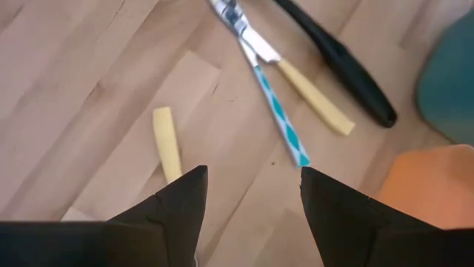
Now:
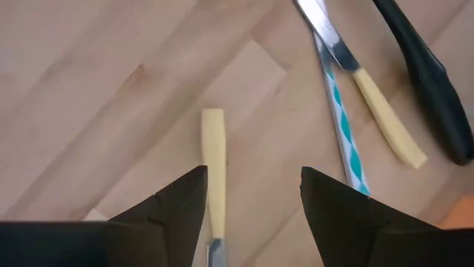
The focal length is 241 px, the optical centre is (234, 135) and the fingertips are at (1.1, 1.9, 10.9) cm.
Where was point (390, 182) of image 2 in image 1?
[328, 149]
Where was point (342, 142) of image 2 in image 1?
[277, 121]
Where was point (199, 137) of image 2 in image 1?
[154, 133]
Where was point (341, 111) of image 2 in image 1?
[272, 96]
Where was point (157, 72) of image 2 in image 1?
[111, 86]
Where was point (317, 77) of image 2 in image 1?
[247, 71]
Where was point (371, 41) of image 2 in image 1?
[288, 37]
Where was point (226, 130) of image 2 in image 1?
[175, 123]
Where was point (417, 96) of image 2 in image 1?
[334, 75]
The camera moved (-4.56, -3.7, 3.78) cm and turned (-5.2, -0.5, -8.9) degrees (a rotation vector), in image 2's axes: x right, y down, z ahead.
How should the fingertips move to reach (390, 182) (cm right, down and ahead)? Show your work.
In image 1: (328, 149)
Lens distortion: small
Corrected for the turn = (328, 149) rotated by (5.2, 0.5, 8.9) degrees = (328, 142)
Parallax in x = 328 - 390 = -62 px
Pixels from centre = 328 - 234 = 94 px
Depth = (focal length * move right - pixels from centre * move ahead) / parallax = (241 * (-4.56) - 94 * 3.78) / (-62) = (-1098.96 - 355.32) / (-62) = -1454.28 / (-62) = 23.5 cm
Right of the camera ≈ 15.4 cm
Down from the camera ≈ 4.6 cm
From the fingertips = (right, down, depth) - fingertips = (15.4, 4.6, 23.5) - (1.1, 1.9, 10.9) = (14.3, 2.7, 12.6) cm
Between the fingers? no
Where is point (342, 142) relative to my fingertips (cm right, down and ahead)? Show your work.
In image 1: (277, 121)
Lens distortion: small
Corrected for the turn = (277, 121) rotated by (5.2, 0.5, 8.9) degrees = (283, 106)
Parallax in x = 283 - 342 = -59 px
Pixels from centre = 283 - 234 = 49 px
Depth = (focal length * move right - pixels from centre * move ahead) / parallax = (241 * (-4.56) - 49 * 3.78) / (-59) = (-1098.96 - 185.22) / (-59) = -1284.18 / (-59) = 21.8 cm
Right of the camera = (x - centre x) * depth / focal length = (342 - 234) * 21.8 / 241 = 9.8 cm
Down from the camera = (y - centre y) * depth / focal length = (142 - 135) * 21.8 / 241 = 0.6 cm
From the fingertips = (right, down, depth) - fingertips = (9.8, 0.6, 21.8) - (1.1, 1.9, 10.9) = (8.7, -1.3, 10.9) cm
Between the fingers? no
